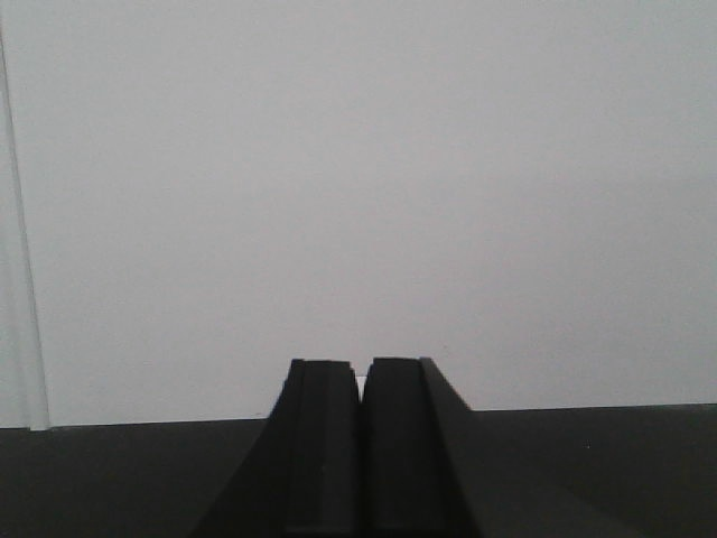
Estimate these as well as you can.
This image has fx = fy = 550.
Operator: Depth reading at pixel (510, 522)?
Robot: Roughly 0.063 metres
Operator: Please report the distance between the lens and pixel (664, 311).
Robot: Roughly 0.889 metres
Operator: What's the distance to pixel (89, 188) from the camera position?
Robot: Roughly 0.860 metres
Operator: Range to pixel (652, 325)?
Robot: Roughly 0.893 metres
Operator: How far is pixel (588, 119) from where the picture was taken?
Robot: Roughly 0.846 metres
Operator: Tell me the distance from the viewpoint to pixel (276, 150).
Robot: Roughly 0.854 metres
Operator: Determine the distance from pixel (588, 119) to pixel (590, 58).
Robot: Roughly 0.088 metres
